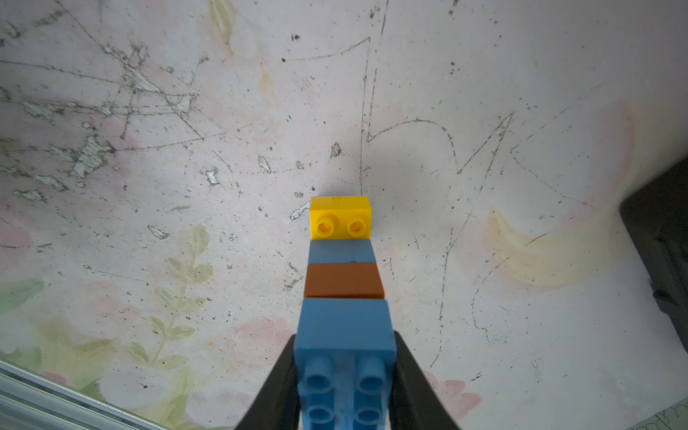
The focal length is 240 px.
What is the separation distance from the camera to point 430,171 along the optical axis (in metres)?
0.18

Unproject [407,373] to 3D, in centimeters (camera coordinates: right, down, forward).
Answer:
(2.0, 4.5, 7.2)

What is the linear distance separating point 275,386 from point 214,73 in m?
0.16

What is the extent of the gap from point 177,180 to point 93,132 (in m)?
0.06

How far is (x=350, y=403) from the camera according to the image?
7.9cm

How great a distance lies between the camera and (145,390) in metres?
0.24

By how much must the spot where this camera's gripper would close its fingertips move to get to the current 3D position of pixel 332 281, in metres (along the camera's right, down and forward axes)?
(-0.004, -0.024, 0.004)

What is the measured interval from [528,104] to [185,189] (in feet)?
0.80

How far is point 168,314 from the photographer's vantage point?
0.694 ft

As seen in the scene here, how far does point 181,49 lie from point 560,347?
16.19 inches

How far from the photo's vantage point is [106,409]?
0.25 metres

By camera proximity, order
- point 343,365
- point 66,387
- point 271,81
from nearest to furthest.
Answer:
point 343,365
point 271,81
point 66,387

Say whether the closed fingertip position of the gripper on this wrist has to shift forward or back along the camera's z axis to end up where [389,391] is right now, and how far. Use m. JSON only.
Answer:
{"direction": "back", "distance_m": 0.017}

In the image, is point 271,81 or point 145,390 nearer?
point 271,81

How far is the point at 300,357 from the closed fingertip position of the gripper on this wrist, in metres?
0.03

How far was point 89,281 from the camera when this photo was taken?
196 mm

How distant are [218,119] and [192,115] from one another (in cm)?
1.6

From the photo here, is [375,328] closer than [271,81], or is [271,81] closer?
[375,328]

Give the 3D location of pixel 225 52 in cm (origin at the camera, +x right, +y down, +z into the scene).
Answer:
(-6.9, -8.8, 14.4)

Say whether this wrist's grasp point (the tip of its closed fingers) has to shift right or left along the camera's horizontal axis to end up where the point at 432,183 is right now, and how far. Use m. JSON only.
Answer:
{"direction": "right", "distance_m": 0.068}

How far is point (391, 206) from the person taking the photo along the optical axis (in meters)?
0.19

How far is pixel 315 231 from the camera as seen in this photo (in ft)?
0.41

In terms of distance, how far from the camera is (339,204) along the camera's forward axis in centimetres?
13.1

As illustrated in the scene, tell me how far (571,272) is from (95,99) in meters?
0.39

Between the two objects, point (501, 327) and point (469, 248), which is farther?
point (501, 327)

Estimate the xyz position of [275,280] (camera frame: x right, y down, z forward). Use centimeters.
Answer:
(-5.5, 5.5, 20.5)

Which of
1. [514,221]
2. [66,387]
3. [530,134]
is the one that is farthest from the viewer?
[66,387]
